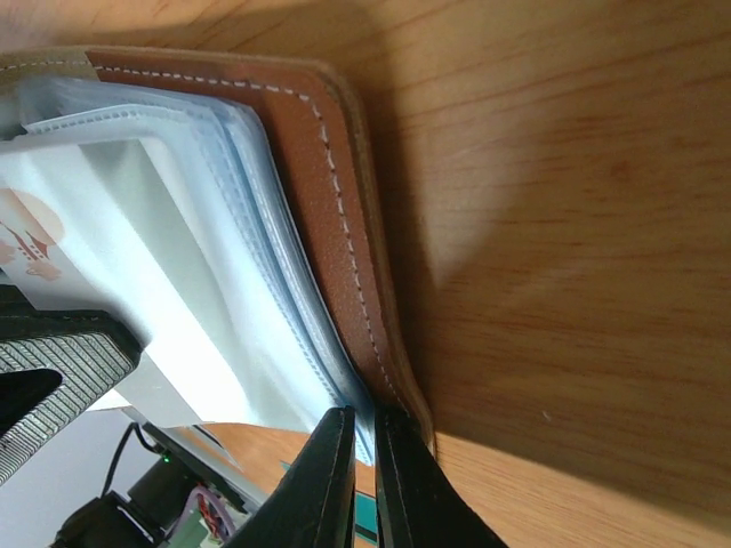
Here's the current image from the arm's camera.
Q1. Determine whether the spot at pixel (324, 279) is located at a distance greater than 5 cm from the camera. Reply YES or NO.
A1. YES

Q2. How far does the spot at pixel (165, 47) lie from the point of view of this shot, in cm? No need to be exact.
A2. about 6 cm

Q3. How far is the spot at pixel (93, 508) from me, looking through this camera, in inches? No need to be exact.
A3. about 18 in

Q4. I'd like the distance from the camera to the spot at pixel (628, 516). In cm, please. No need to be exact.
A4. about 7 cm

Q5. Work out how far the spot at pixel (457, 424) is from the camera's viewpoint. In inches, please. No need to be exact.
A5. about 3 in

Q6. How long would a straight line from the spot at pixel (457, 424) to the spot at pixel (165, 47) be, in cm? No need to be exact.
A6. about 8 cm

